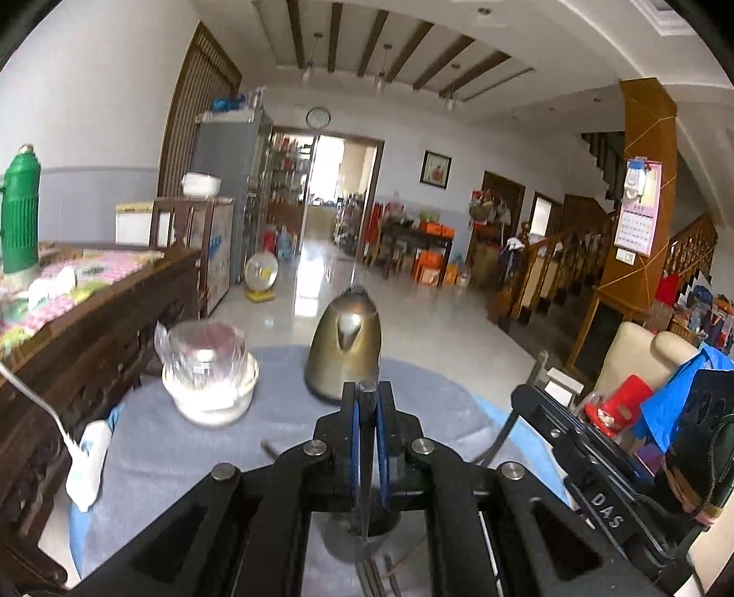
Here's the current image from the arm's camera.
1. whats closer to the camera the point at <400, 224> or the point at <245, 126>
the point at <245, 126>
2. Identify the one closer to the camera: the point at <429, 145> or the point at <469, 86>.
the point at <469, 86>
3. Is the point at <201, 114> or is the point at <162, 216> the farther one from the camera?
the point at <201, 114>
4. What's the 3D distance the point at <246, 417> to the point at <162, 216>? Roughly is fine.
approximately 5 feet
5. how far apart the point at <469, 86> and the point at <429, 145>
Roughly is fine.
approximately 4 feet
